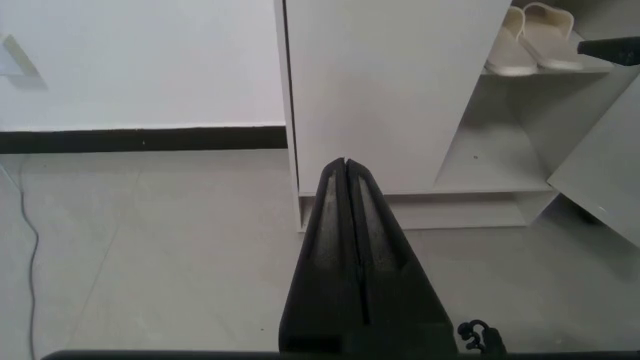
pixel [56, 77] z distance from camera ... 0.746 metres.
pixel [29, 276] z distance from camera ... 0.702 metres.
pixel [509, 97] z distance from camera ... 0.793 metres.
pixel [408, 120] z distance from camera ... 0.515 metres.
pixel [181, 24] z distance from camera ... 0.672 metres.
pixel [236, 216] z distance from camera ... 0.795 metres.
